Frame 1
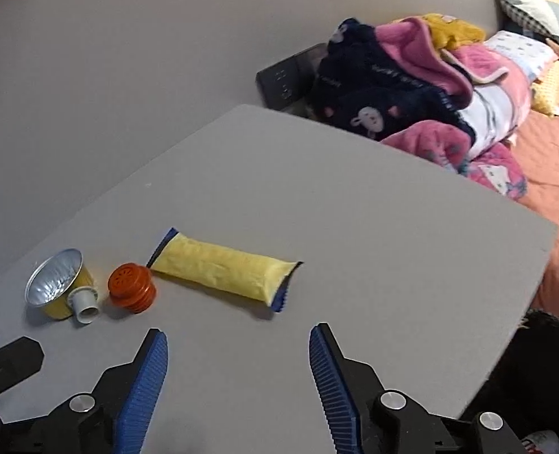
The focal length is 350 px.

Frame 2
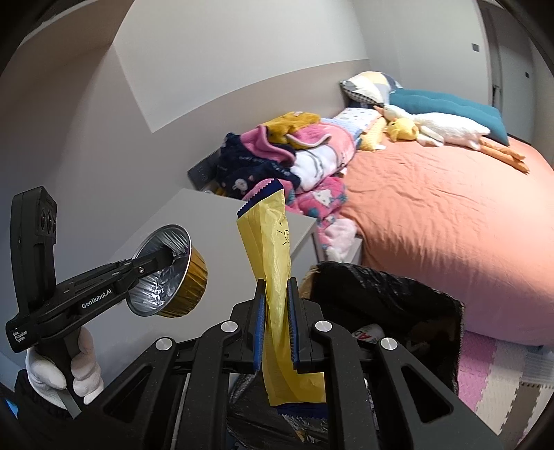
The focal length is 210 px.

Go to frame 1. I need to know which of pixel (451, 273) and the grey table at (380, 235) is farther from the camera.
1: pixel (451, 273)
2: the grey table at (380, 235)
2
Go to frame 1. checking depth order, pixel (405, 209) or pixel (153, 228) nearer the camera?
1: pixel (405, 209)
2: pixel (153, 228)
1
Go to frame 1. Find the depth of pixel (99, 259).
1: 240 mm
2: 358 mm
2
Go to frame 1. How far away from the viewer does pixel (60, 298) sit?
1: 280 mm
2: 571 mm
1
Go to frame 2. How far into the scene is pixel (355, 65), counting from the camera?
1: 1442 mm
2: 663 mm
1
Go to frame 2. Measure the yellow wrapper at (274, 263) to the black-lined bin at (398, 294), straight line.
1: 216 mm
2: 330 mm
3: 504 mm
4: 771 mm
2
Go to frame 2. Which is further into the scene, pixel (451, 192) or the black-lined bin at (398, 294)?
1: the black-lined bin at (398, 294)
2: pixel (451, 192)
2
